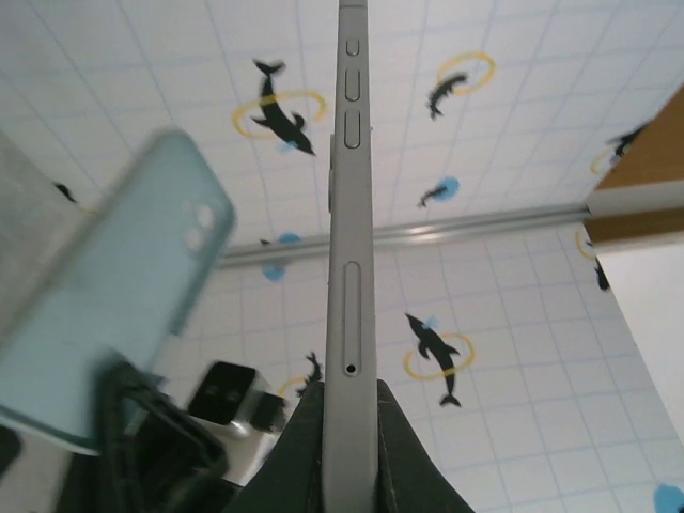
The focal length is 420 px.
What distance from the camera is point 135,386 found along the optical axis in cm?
18.7

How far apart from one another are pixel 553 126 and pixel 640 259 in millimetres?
939

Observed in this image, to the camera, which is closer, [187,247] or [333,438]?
[333,438]

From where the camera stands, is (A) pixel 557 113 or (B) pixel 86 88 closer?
(B) pixel 86 88

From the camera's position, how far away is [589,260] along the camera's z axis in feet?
2.84

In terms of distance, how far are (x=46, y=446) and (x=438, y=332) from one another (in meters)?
0.63

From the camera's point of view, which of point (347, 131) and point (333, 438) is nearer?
point (333, 438)

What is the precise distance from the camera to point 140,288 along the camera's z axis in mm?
196

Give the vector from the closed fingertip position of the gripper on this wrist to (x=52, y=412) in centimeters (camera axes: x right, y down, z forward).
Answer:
(-11.0, 2.5, 6.0)

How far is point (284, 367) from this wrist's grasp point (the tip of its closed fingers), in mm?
709

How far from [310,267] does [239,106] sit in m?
0.39

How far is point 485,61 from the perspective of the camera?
537 mm

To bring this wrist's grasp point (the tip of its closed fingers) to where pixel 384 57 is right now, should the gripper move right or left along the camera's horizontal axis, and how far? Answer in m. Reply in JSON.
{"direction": "right", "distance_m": 0.052}

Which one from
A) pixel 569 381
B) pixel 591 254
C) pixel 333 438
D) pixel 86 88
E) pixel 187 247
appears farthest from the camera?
pixel 591 254

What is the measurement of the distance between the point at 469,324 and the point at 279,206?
42.5 centimetres

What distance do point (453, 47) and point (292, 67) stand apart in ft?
0.66

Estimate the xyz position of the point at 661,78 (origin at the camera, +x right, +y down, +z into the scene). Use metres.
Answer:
(0.470, -0.264, 0.608)

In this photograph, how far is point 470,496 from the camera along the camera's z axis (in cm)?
68.2

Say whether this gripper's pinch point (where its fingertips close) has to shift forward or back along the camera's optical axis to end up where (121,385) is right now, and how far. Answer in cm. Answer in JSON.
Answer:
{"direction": "forward", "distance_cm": 8.6}

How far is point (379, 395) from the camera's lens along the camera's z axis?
3.22 inches

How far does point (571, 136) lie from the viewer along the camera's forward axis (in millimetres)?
695

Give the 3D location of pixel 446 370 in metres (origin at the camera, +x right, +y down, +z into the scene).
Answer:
(0.195, 0.206, 0.772)

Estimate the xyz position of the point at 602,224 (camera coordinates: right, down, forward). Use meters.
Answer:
(0.818, -0.105, 1.300)

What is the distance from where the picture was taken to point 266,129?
589 millimetres

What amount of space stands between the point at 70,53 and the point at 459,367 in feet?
2.43

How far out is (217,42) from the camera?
0.46m

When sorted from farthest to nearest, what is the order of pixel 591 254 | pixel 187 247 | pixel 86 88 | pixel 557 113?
pixel 591 254 → pixel 557 113 → pixel 86 88 → pixel 187 247
